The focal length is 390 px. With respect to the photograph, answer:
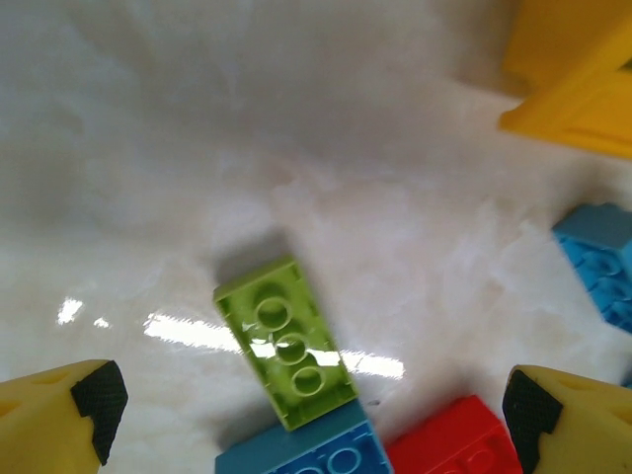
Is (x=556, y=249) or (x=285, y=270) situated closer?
(x=285, y=270)

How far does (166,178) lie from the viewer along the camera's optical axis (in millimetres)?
131

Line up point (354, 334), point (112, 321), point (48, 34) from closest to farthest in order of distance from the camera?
point (48, 34) < point (112, 321) < point (354, 334)

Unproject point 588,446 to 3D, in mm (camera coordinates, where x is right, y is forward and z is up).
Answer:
(49, 67, -36)

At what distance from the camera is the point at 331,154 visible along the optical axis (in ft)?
0.46

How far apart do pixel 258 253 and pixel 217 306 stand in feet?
0.08

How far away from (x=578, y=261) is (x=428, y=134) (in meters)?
0.09

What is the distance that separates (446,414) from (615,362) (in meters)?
0.10

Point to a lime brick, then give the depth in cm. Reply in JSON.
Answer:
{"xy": [287, 341], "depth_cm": 14.7}

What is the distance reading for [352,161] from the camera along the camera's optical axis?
5.61 inches

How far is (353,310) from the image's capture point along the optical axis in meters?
0.16

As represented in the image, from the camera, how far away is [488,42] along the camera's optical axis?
0.14 meters

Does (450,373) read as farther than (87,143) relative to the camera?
Yes

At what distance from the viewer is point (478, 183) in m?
0.15

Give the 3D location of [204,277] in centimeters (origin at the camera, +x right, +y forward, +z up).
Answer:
(-3.8, 14.2, -1.4)

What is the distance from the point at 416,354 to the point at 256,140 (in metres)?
0.11

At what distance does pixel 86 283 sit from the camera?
13.4 cm

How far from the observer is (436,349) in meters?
0.17
